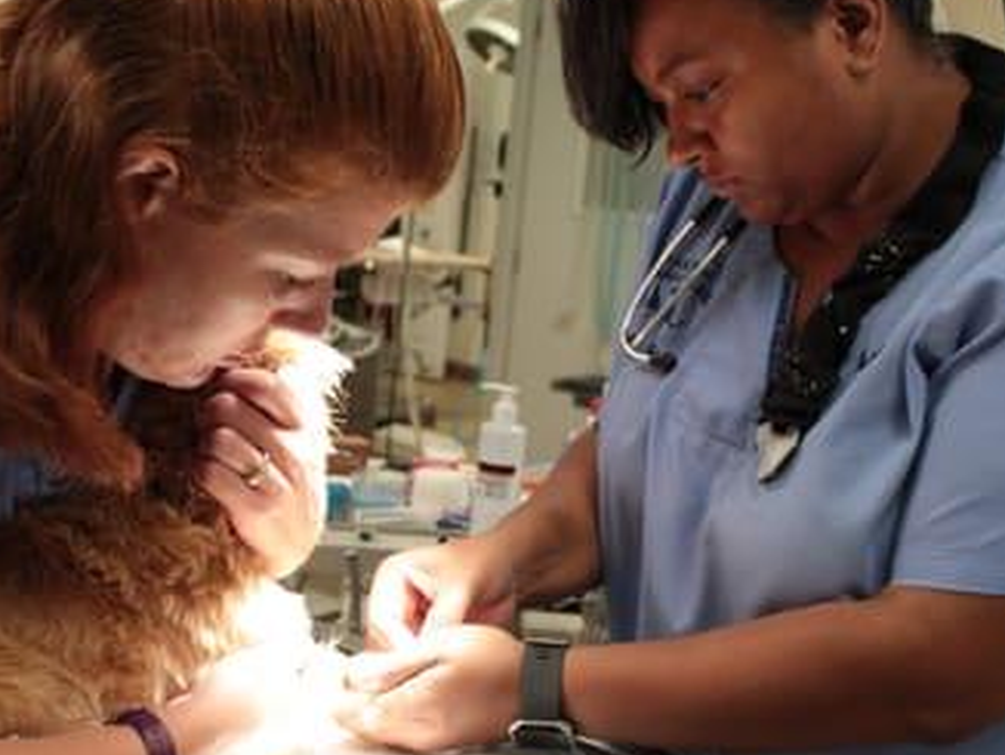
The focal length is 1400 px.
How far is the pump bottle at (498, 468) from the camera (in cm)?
211.1
